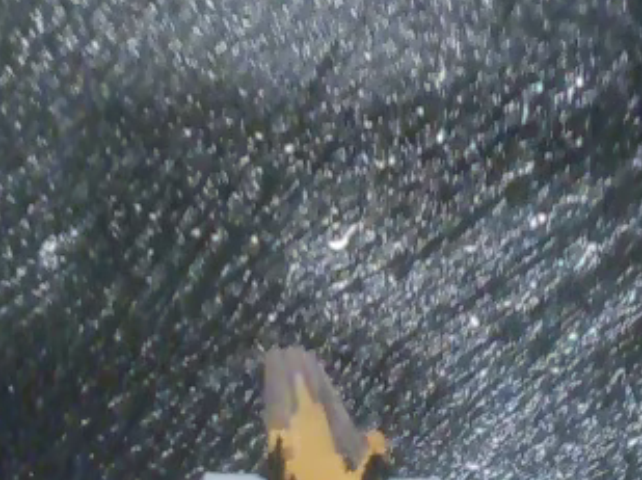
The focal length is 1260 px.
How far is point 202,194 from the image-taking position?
367 millimetres

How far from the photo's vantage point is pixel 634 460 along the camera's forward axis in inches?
14.41

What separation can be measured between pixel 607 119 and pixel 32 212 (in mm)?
169

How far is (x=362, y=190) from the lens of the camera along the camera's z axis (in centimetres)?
36.7

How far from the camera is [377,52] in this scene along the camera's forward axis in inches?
14.55

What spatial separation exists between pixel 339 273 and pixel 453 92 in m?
0.063

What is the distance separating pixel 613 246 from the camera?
0.367 m

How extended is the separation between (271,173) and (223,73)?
3.2 cm

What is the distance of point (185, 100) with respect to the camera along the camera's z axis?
1.207 feet

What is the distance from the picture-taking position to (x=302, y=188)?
0.367 meters

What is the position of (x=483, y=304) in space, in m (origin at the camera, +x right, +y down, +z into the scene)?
(0.047, 0.019, 0.366)

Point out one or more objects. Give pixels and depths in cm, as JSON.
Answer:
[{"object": "black bubbly mat", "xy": [526, 111], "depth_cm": 36.9}]

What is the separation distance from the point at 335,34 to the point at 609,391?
131mm

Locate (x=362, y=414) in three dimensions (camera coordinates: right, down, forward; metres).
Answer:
(0.012, 0.050, 0.365)

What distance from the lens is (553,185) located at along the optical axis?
367mm
